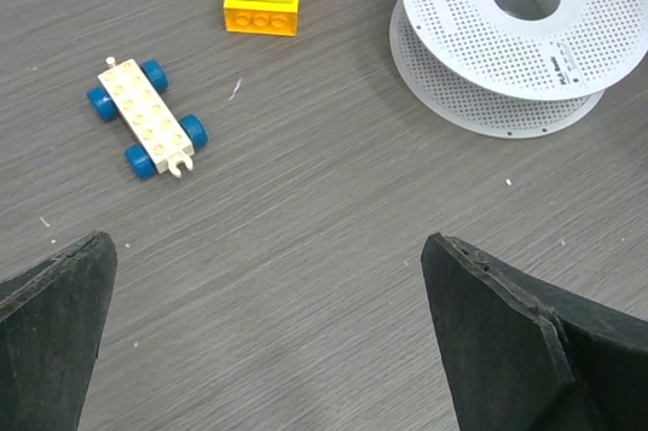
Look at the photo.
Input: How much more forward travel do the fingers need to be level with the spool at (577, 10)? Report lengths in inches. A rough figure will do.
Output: roughly 11 inches
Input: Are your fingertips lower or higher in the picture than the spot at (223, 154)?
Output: lower
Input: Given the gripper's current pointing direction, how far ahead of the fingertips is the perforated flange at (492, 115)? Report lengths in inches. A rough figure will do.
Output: roughly 10 inches
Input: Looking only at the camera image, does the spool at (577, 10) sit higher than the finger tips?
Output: yes
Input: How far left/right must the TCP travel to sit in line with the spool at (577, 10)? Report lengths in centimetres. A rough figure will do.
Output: right: 24 centimetres
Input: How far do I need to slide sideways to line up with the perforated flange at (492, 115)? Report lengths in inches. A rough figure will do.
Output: right: 7 inches
